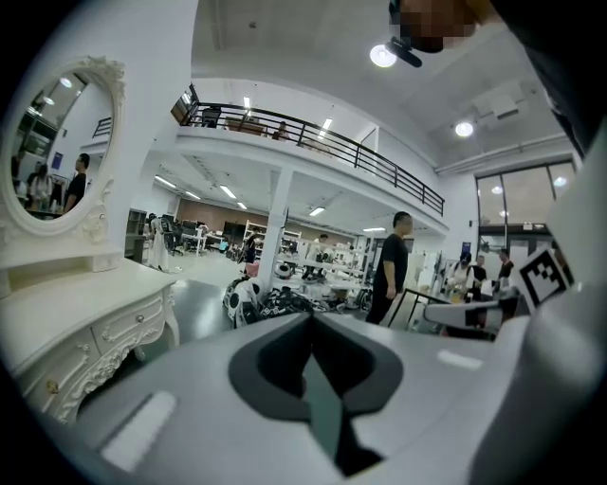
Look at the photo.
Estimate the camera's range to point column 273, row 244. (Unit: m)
2.42 m
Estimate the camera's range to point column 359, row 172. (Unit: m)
2.67 m
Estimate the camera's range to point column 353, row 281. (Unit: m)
3.62 m
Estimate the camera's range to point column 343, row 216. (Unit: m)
5.07 m
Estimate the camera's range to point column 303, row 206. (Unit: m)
4.88 m
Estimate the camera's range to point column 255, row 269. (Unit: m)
3.14 m
